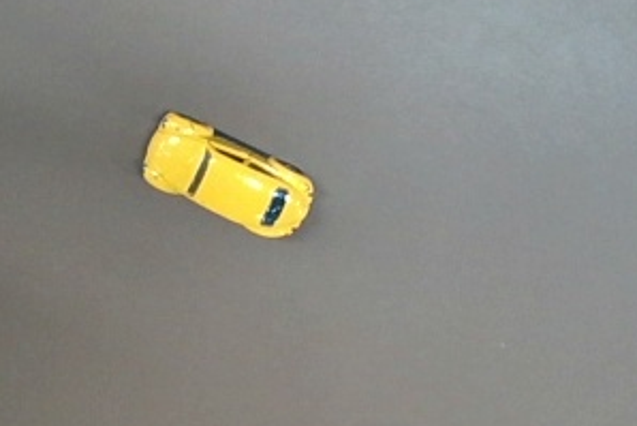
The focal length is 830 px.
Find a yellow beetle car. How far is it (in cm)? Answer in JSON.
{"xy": [197, 163], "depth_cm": 48.9}
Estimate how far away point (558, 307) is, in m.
0.533
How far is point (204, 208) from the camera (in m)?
0.535
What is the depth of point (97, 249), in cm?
54.6
